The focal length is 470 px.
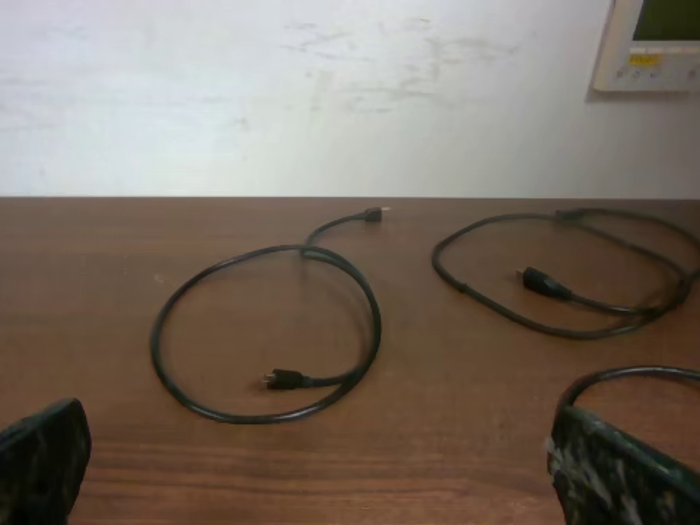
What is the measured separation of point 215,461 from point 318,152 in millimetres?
412

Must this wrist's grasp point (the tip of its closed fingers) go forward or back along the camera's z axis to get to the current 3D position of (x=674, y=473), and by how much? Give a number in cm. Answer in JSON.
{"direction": "back", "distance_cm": 2.6}

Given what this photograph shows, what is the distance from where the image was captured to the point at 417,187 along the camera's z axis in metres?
0.628

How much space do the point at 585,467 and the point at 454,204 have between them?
55.1 cm

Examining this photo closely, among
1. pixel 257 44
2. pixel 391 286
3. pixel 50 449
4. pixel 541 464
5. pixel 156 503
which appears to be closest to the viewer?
pixel 50 449

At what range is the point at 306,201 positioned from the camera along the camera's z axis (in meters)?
0.612

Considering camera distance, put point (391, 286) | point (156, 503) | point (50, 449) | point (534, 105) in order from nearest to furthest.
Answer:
point (50, 449) < point (156, 503) < point (391, 286) < point (534, 105)

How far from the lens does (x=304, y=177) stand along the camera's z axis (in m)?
0.611

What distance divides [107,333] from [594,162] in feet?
1.969

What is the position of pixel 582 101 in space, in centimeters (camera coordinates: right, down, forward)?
(28.0, -19.5, 58.5)

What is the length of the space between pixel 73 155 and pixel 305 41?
0.324 metres

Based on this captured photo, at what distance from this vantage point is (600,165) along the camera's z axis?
2.061ft

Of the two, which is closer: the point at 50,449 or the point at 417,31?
the point at 50,449

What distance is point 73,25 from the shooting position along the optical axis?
0.503 metres

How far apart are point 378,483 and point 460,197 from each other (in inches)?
17.48

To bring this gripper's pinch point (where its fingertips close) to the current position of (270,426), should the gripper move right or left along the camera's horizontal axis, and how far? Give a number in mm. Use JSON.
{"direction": "left", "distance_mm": 46}

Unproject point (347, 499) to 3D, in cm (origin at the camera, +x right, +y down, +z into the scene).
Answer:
(-0.1, 13.1, 26.2)

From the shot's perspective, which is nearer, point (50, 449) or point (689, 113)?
point (50, 449)

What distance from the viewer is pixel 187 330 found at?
0.381 meters

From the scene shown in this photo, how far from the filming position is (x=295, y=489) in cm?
26.6

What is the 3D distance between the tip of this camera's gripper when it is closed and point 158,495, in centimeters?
21.4

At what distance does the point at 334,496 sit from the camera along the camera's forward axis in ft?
0.862

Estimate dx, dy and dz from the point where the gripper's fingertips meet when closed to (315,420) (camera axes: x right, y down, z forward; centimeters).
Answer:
(-1.7, 6.9, 21.4)

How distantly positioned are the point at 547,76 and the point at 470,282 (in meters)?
0.285

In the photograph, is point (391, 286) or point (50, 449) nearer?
point (50, 449)

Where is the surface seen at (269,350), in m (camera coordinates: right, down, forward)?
(-0.063, 0.068, 0.364)

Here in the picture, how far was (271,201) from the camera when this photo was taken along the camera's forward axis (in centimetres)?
60.9
